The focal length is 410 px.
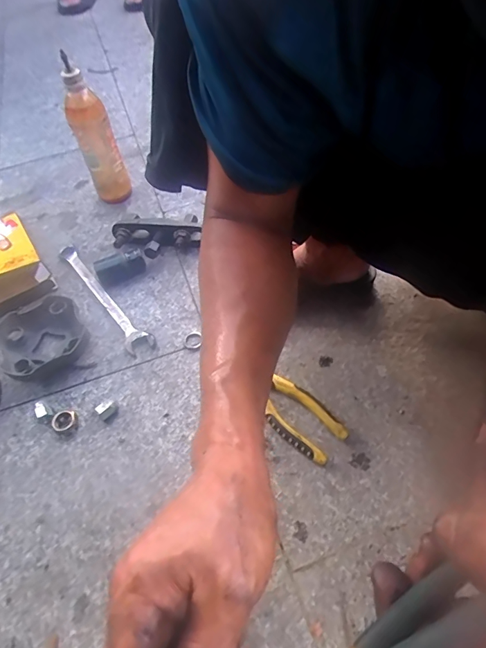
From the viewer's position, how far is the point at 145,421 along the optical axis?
1.702ft

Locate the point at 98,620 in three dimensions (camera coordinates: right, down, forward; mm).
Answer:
(-139, 286, 398)

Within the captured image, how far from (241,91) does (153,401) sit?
39.9cm

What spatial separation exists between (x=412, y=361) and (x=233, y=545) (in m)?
0.421

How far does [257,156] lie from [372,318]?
1.269ft

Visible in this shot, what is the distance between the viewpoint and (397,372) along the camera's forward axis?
532 millimetres

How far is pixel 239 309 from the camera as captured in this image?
0.289 m

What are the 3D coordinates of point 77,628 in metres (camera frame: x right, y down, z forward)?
(-0.158, 0.292, 0.396)

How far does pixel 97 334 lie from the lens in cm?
60.1

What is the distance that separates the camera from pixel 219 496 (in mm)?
204

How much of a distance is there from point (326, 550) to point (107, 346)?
38.0 cm

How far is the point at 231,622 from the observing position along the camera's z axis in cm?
17.4

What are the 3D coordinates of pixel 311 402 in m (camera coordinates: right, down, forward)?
(0.085, 0.097, 0.510)

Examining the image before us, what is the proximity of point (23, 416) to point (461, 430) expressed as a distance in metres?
0.538

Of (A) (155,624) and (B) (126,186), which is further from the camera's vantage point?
(B) (126,186)

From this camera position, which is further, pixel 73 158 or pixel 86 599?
pixel 73 158

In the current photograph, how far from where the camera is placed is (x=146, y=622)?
16.8 cm

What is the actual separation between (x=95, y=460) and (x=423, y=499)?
1.217ft

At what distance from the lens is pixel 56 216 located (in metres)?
0.758

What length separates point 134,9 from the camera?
1.268m

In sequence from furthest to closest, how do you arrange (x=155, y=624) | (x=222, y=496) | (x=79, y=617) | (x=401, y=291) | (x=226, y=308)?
(x=401, y=291) > (x=79, y=617) > (x=226, y=308) > (x=222, y=496) > (x=155, y=624)

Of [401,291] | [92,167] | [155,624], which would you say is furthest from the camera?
[92,167]

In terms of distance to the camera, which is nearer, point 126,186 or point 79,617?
point 79,617
